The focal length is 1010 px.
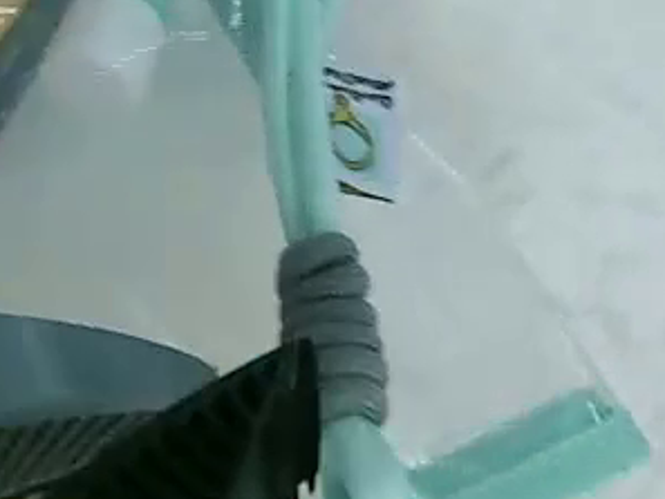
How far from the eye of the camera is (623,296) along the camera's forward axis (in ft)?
0.938

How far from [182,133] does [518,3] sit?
101 mm

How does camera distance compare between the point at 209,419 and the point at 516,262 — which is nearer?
the point at 209,419

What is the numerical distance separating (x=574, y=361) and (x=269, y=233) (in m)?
0.093

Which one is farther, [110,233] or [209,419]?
[110,233]

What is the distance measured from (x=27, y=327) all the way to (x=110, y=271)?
133 mm

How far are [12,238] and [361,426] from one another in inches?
5.93

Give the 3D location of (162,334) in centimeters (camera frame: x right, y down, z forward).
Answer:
(-4.6, 2.3, 27.7)

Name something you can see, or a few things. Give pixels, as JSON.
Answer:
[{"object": "small tag", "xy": [361, 133]}]

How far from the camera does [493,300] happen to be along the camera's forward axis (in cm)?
28.4

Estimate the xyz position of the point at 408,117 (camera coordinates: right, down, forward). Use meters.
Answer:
(0.021, -0.037, 0.280)

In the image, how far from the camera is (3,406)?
0.135 meters

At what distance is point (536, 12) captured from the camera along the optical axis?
0.282m

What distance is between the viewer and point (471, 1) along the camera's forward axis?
0.281m

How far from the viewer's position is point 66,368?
0.477 ft

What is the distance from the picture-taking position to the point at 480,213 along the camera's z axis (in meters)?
0.283

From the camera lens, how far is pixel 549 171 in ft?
0.931
